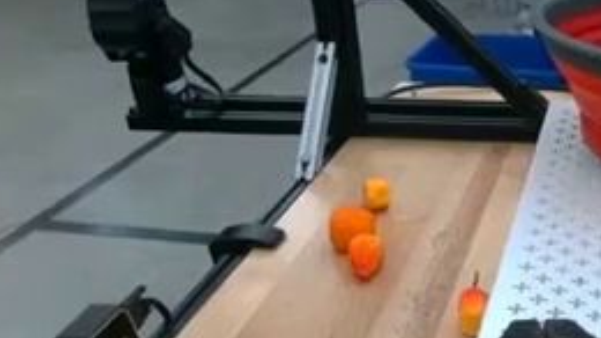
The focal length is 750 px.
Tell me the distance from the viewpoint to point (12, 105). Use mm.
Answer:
Looks like 4243 mm.
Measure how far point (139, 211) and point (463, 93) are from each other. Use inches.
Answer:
Roughly 84.3 in.
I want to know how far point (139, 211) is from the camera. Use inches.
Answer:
It's roughly 114.1 in from the lens.
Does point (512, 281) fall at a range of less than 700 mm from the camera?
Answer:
yes
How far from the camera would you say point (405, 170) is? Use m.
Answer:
That's 0.757 m.
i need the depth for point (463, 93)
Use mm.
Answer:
Its depth is about 914 mm.
